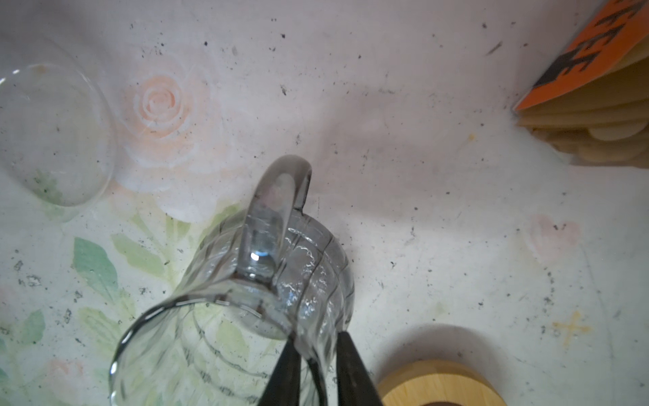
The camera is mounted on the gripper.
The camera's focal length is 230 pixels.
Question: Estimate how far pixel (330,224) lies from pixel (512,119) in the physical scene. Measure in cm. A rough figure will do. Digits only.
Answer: 13

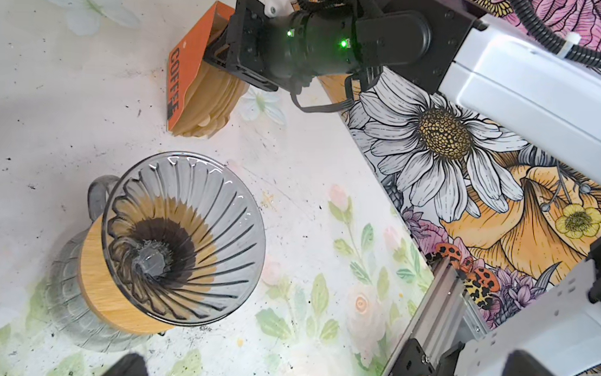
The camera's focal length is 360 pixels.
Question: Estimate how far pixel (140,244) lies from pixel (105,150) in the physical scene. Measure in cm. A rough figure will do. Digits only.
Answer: 17

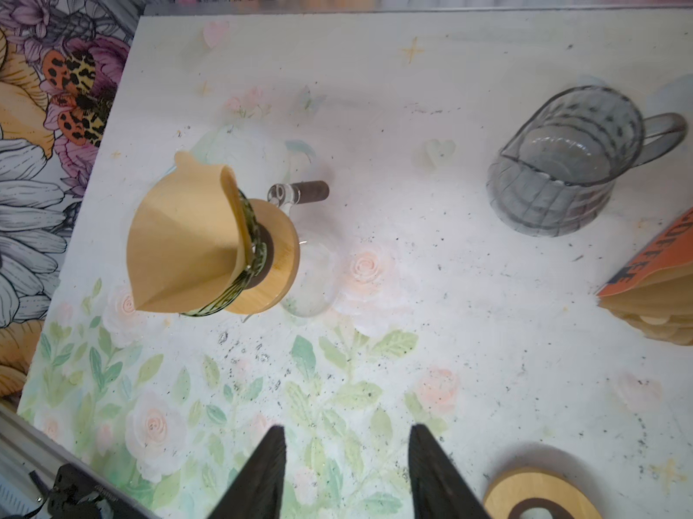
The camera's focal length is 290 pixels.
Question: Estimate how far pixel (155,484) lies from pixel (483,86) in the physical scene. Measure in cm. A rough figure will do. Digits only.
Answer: 65

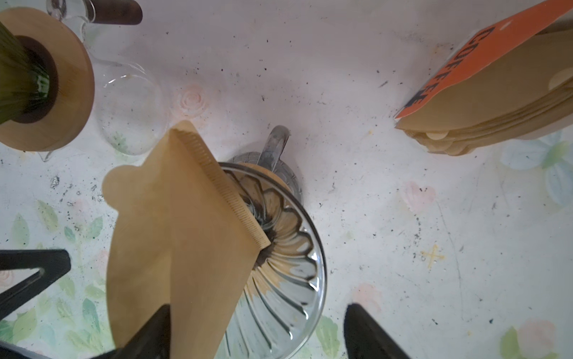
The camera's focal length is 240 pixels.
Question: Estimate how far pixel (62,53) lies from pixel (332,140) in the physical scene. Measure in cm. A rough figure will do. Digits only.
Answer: 26

